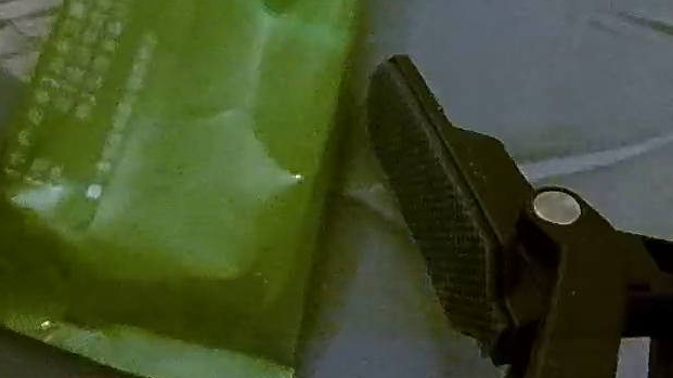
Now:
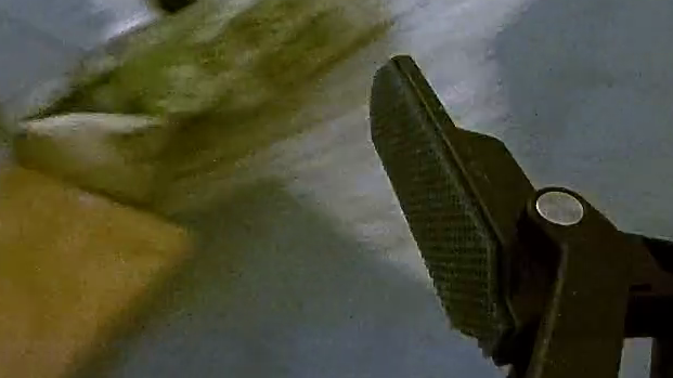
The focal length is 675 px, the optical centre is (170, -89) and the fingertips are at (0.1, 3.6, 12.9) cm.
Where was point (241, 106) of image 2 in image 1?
out of view
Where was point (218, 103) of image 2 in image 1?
out of view
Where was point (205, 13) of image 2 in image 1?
out of view
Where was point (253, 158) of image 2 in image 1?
out of view
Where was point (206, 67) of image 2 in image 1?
out of view
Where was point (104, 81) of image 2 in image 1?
out of view
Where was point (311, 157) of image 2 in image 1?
[7, 0]
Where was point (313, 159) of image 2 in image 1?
[11, 3]
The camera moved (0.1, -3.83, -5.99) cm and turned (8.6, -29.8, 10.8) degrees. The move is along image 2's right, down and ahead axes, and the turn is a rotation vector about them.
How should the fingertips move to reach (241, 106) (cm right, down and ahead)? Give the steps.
Same point in image 1: out of view, so can't triangulate
Depth ≈ 23.1 cm
Right of the camera ≈ 2.5 cm
Down from the camera ≈ 6.9 cm
Offset = (right, down, depth) − fingertips = (2.5, 6.9, 23.1) − (0.1, 3.6, 12.9) = (2.4, 3.3, 10.2) cm
Between the fingers? no
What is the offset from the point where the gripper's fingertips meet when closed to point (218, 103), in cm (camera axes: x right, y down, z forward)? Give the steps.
Same point in image 1: out of view, so can't triangulate
Depth ≈ 21.4 cm
Right of the camera ≈ 1.6 cm
Down from the camera ≈ 6.3 cm
Offset = (right, down, depth) − fingertips = (1.6, 6.3, 21.4) − (0.1, 3.6, 12.9) = (1.5, 2.7, 8.5) cm
Between the fingers? no
